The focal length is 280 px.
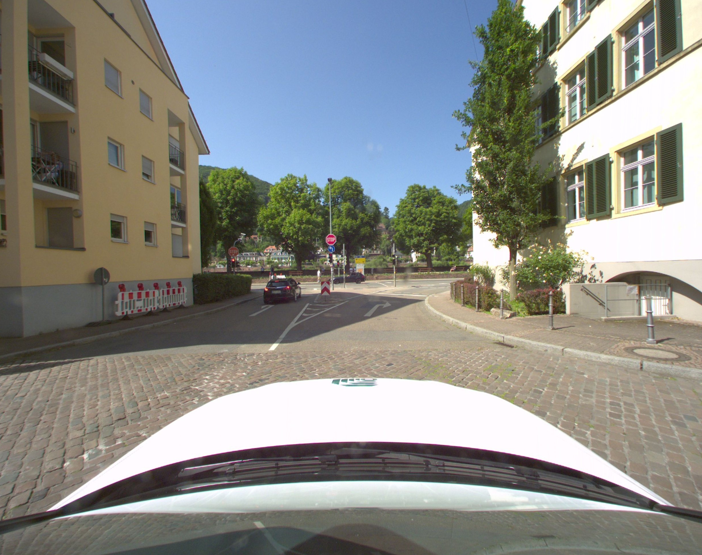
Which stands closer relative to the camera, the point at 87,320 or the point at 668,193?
the point at 668,193

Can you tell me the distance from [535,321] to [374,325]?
4.37 meters

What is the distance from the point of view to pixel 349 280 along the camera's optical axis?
33.8 m

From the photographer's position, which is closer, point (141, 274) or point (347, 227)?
point (141, 274)

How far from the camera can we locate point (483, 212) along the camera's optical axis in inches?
432

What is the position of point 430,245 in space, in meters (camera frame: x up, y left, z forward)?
(4.96, -12.34, 43.35)

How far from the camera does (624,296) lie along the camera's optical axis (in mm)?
8316

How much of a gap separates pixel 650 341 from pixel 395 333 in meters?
4.89

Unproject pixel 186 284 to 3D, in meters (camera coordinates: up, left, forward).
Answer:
(-0.36, 8.73, 14.72)

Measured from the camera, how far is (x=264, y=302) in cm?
1648

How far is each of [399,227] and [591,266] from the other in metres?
38.4

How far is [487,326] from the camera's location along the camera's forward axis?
7.14m

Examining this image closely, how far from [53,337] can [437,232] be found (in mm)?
49709

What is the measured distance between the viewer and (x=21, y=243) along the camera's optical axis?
7.40 meters

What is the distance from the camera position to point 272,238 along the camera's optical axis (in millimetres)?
42061

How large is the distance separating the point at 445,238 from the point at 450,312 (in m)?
36.0

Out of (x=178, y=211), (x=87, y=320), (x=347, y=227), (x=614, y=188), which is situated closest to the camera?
(x=614, y=188)

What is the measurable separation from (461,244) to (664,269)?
38634 mm

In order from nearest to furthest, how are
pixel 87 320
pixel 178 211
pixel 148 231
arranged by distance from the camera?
pixel 87 320, pixel 148 231, pixel 178 211

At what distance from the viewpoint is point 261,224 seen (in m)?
39.7

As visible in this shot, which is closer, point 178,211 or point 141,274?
point 141,274

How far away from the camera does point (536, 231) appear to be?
396 inches

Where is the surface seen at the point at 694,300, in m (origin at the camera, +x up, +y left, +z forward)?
(-0.56, -8.50, 6.89)
